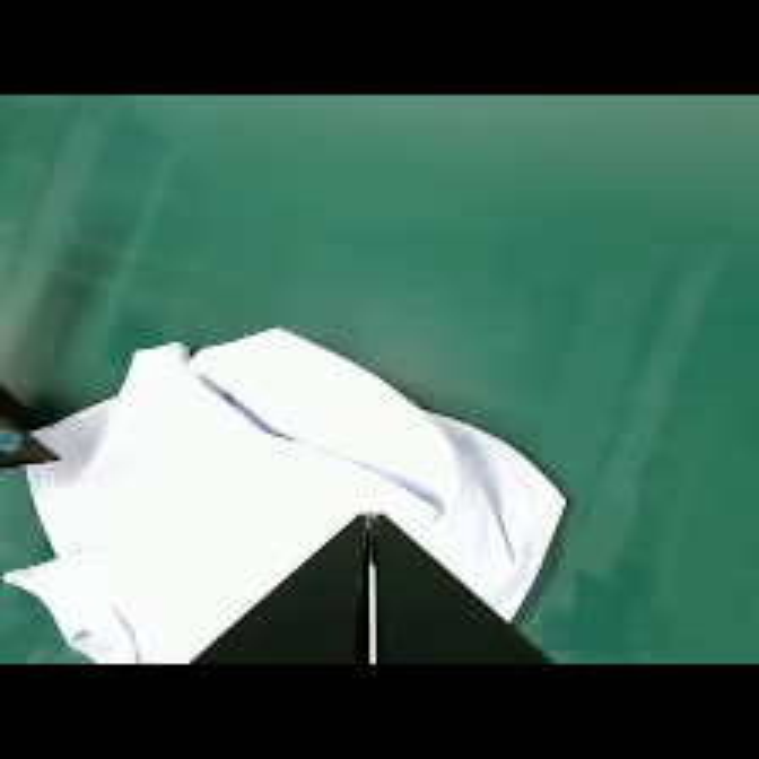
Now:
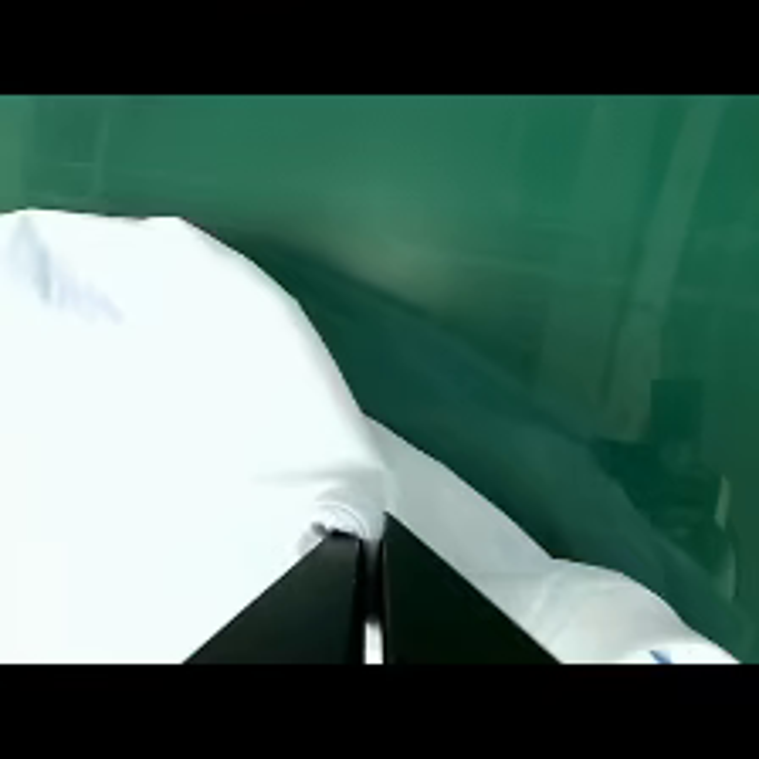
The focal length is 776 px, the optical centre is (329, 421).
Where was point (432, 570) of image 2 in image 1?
on the gripper
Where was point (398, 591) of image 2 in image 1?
on the gripper
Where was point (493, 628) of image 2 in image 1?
on the gripper
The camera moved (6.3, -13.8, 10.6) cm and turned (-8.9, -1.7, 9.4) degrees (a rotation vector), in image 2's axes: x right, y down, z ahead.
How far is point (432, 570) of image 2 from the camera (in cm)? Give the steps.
Same point in image 1: it moves with the camera, so can't triangulate
Estimated depth ~ 13.7 cm
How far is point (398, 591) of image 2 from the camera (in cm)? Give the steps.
Same point in image 1: it moves with the camera, so can't triangulate
Estimated depth ~ 12.9 cm
